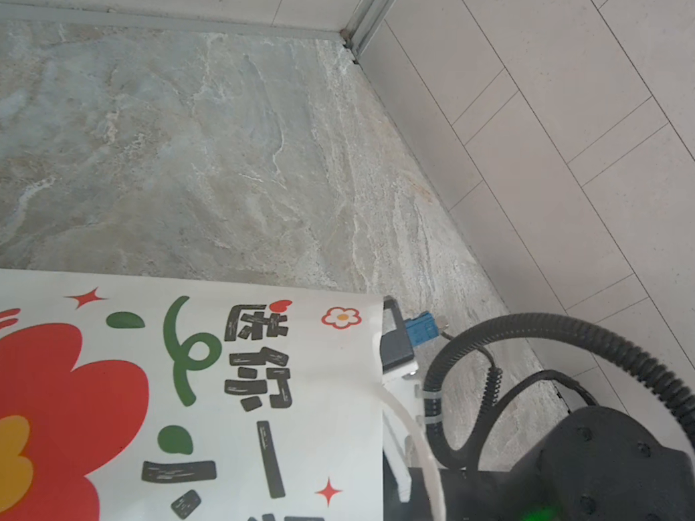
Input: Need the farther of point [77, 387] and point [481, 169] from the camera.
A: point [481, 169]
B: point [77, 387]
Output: A
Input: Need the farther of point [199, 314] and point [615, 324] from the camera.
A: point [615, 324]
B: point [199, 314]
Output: A
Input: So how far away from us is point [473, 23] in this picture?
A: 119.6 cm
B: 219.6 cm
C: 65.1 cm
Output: C
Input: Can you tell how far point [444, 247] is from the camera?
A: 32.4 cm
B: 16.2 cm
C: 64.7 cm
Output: C
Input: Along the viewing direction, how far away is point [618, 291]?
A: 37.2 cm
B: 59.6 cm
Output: B
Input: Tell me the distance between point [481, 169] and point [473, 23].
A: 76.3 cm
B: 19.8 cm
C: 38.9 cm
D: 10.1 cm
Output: B
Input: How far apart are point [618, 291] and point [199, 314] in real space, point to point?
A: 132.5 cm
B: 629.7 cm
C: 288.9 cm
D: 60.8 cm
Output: D
